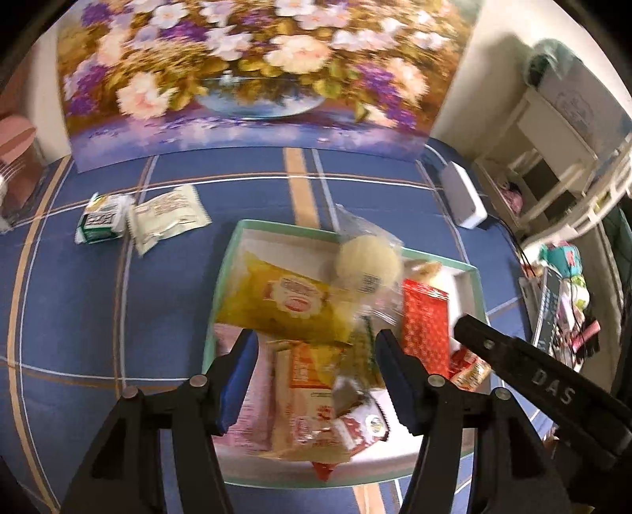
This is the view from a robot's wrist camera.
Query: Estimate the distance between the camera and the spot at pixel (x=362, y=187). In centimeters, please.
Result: 32.0 centimetres
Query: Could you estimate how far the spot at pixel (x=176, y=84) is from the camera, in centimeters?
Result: 19.7 centimetres
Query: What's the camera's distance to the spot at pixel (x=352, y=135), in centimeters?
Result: 32.5 centimetres
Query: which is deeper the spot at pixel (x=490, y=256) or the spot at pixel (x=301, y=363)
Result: the spot at pixel (x=490, y=256)
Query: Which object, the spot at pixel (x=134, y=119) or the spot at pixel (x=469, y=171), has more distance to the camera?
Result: the spot at pixel (x=469, y=171)
